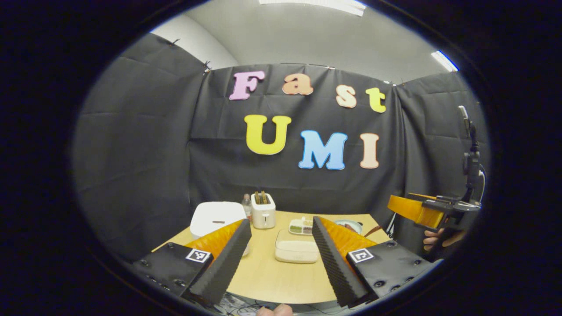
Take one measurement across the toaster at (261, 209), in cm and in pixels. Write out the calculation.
True span ≈ 13.6 cm
Endpoints: (251, 210), (275, 209)
Span in the image = √((275 − 251)² + (210 − 209)²) = 24 px
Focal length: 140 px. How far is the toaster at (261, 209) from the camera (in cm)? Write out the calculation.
Distance = focal length × true span / span in the image = 140 × 13.6 / 24 = 79.3 cm
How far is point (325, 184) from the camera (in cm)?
104.3
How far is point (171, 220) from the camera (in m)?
0.790
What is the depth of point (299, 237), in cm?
68.0
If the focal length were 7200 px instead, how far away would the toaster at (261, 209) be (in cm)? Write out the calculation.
Distance = focal length × true span / span in the image = 7200 × 13.6 / 24 = 4080.0 cm
